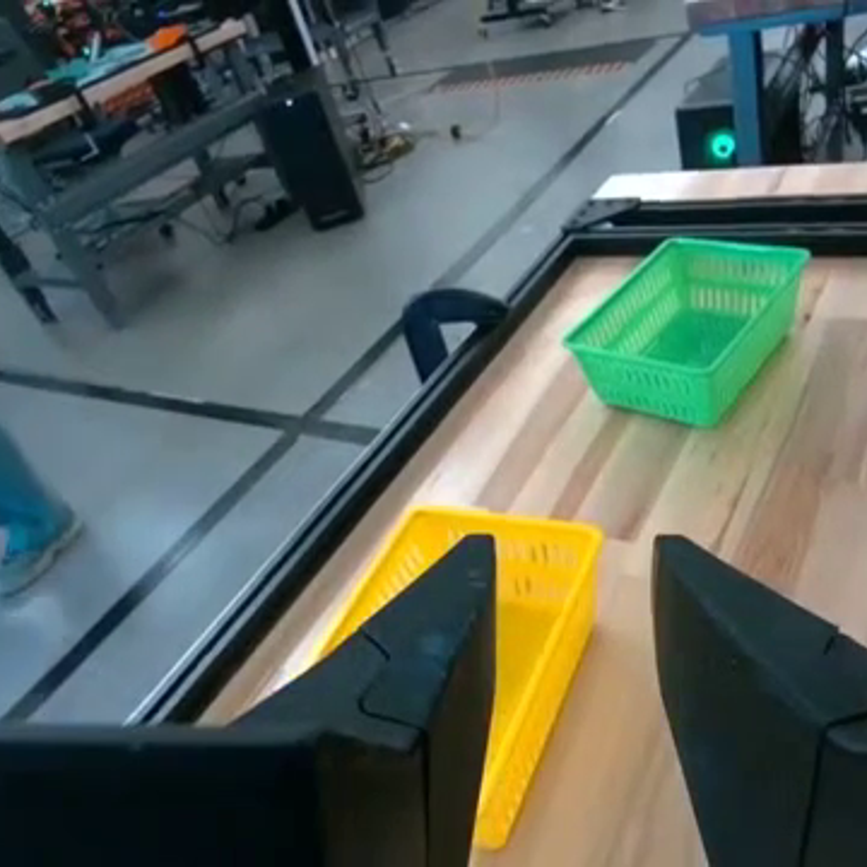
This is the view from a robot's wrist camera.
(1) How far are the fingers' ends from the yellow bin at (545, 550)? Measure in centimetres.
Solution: 28.9 cm
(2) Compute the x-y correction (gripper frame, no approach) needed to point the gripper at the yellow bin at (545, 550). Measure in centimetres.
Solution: 0.6 cm right, 13.2 cm down
